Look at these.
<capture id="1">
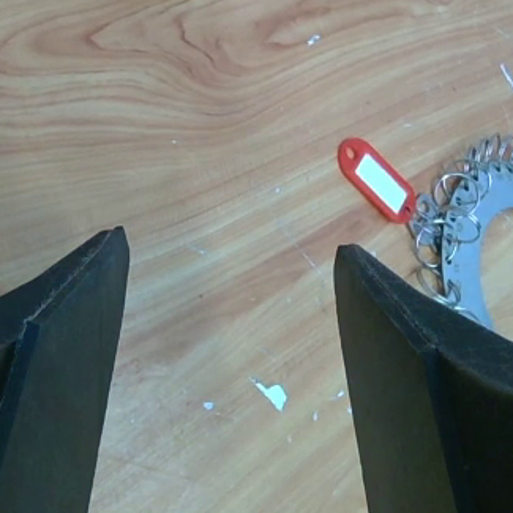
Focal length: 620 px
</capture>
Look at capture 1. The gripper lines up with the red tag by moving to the right.
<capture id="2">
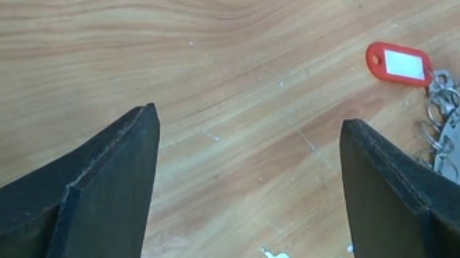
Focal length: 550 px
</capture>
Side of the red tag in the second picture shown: right.
